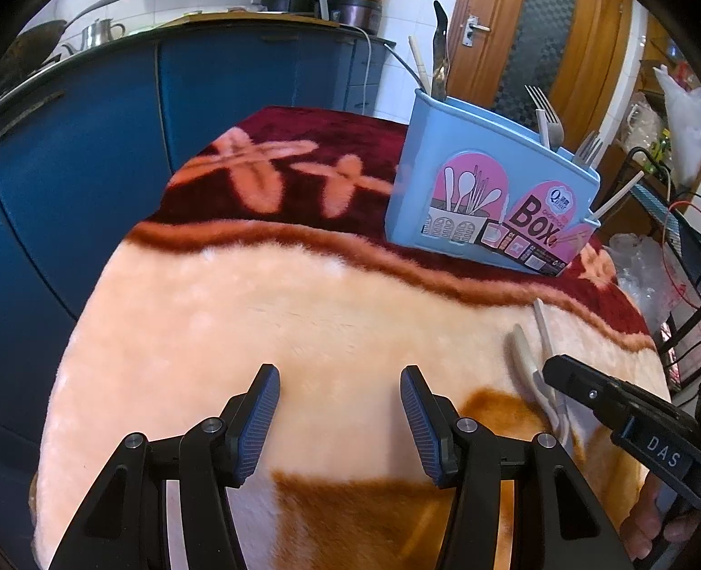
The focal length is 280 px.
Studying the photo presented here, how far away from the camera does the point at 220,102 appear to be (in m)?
0.522

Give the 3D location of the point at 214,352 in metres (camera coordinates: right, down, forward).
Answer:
(-0.067, 0.033, 0.124)

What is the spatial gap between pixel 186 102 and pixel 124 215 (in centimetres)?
28.2

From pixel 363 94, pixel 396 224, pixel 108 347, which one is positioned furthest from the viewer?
pixel 363 94

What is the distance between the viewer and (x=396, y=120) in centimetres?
136.0

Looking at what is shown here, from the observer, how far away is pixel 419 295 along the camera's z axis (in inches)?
6.60

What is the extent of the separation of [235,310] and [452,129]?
0.157 meters

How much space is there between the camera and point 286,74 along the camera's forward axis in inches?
25.84

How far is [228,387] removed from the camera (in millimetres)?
115

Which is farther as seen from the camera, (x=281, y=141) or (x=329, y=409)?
(x=281, y=141)

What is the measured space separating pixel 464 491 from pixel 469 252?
0.179 m

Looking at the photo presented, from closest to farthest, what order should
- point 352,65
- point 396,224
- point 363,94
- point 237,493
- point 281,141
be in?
point 237,493 < point 396,224 < point 281,141 < point 352,65 < point 363,94

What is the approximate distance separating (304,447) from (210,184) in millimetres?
221

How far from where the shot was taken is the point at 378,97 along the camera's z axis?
4.239ft

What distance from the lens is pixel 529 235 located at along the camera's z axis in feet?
0.597

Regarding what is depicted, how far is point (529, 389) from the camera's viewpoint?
13.3 centimetres

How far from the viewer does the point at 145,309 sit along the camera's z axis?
131 mm

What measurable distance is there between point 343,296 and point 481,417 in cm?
10.2

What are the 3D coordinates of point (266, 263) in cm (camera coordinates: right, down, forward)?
(-5.0, -1.3, 16.4)

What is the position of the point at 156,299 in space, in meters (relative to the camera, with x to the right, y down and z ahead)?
(-0.114, 0.007, 0.137)

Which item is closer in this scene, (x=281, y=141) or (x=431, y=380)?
(x=431, y=380)

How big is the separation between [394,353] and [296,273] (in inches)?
2.82

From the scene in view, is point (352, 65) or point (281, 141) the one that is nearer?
point (281, 141)
